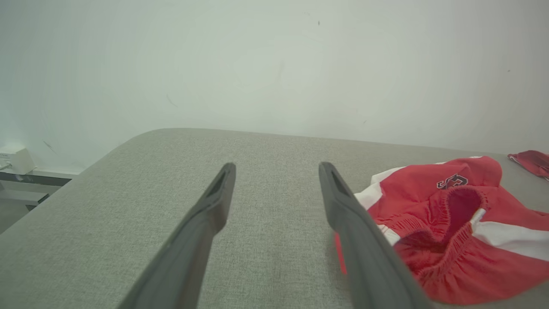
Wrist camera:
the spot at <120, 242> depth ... 212 mm
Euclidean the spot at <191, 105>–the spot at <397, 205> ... 588 mm
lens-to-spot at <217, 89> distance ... 597 mm
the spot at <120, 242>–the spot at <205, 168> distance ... 152 mm
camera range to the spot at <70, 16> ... 508 mm
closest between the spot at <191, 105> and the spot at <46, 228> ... the spot at <46, 228>
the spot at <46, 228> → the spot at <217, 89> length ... 482 mm
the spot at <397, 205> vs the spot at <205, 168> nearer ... the spot at <397, 205>
